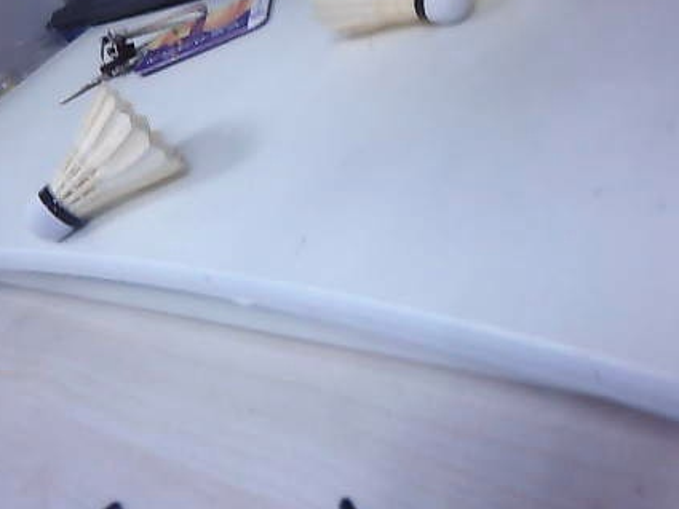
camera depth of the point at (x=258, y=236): 30.6 centimetres
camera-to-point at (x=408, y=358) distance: 28.7 centimetres
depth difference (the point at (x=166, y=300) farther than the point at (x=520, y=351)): 15.8 centimetres
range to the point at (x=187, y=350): 36.4 centimetres
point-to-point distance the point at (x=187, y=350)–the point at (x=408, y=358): 12.9 centimetres
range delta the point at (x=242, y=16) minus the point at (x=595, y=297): 32.1 centimetres
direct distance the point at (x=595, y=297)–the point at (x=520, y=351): 2.6 centimetres
